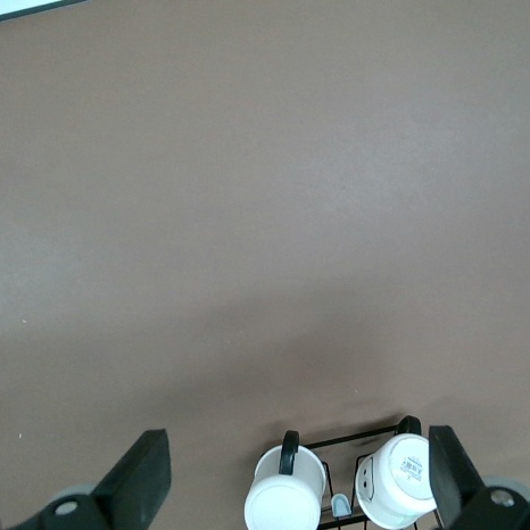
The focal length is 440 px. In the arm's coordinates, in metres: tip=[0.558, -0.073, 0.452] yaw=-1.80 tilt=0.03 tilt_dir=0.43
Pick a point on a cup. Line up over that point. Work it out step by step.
Cup: at (289, 482)
Going straight down, the gripper lands at: (324, 287)
Offset right in the picture ≈ -0.040 m
Offset up in the picture ≈ -0.204 m
Picture right, in the arm's axes = (cos(yaw), sin(yaw)) = (cos(-1.80), sin(-1.80)) = (-0.227, -0.974)
Picture up, in the arm's axes = (-sin(yaw), cos(yaw)) = (0.974, -0.227)
Move = offset right × picture right + offset up × picture up = -0.040 × (-0.227, -0.974) + (-0.204) × (0.974, -0.227) = (-0.190, 0.085) m
Goal = tip + move = (0.558, -0.073) + (-0.190, 0.085) = (0.368, 0.012) m
Length of the move = √((-0.190)² + 0.085²) = 0.208 m
Lined up already (within 0.02 m)? 0.208 ≥ 0.02, so no
